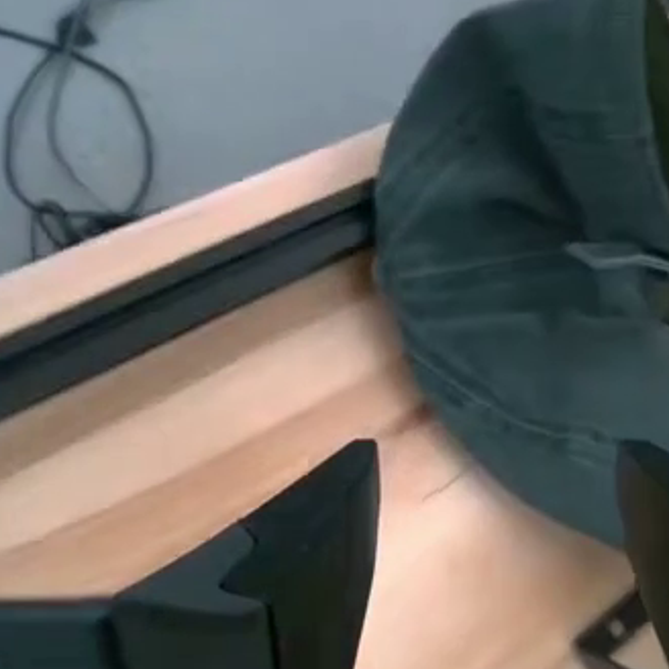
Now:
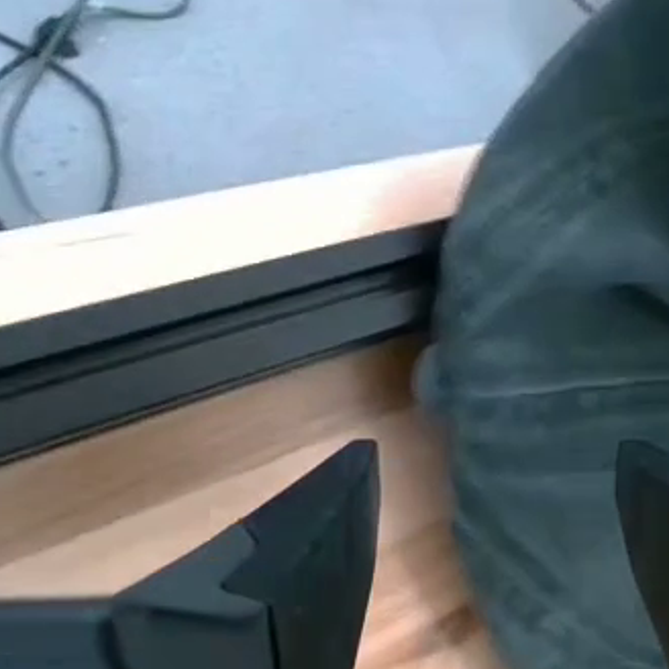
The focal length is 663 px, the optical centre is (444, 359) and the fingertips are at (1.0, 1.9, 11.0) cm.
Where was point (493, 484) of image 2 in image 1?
[424, 328]
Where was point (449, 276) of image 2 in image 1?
[379, 212]
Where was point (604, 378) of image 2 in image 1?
[493, 258]
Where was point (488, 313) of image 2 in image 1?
[402, 229]
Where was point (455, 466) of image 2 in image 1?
[403, 322]
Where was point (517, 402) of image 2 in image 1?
[431, 279]
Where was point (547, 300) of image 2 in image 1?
[435, 217]
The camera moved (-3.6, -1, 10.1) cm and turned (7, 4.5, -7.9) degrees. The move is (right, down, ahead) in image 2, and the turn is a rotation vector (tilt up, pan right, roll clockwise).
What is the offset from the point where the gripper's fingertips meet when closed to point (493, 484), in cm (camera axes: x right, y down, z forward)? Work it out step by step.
Match in image 1: (424, 328)
Lens distortion: small
With the camera's turn undone = (424, 328) rotated by (-7, -4.5, 7.9) degrees = (371, 403)
Disparity in x = 371 - 493 = -122 px
Pixels from centre = 371 - 444 = -73 px
Depth = (focal length * move right - pixels from centre * move ahead) / disparity = (663 * (-3.6) - (-73) * 10.1) / (-122) = (-2386.8 - (-737.3)) / (-122) = -1649.5 / (-122) = 13.5 cm
Right of the camera = (x - centre x) * depth / focal length = (493 - 444) * 13.5 / 663 = 1.0 cm
Down from the camera = (y - centre y) * depth / focal length = (484 - 359) * 13.5 / 663 = 2.5 cm
Offset = (right, down, depth) - fingertips = (1.0, 2.5, 13.5) - (1.0, 1.9, 11.0) = (0.0, 0.6, 2.5) cm
Between the fingers? no
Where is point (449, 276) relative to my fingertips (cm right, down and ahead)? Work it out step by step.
Match in image 1: (379, 212)
Lens distortion: small
With the camera's turn undone = (379, 212) rotated by (-7, -4.5, 7.9) degrees = (343, 283)
Disparity in x = 343 - 449 = -106 px
Pixels from centre = 343 - 444 = -101 px
Depth = (focal length * move right - pixels from centre * move ahead) / disparity = (663 * (-3.6) - (-101) * 10.1) / (-106) = (-2386.8 - (-1020.1)) / (-106) = -1366.7 / (-106) = 12.9 cm
Right of the camera = (x - centre x) * depth / focal length = (449 - 444) * 12.9 / 663 = 0.1 cm
Down from the camera = (y - centre y) * depth / focal length = (276 - 359) * 12.9 / 663 = -1.6 cm
Offset = (right, down, depth) - fingertips = (0.1, -1.6, 12.9) - (1.0, 1.9, 11.0) = (-0.9, -3.5, 1.9) cm
Between the fingers? no
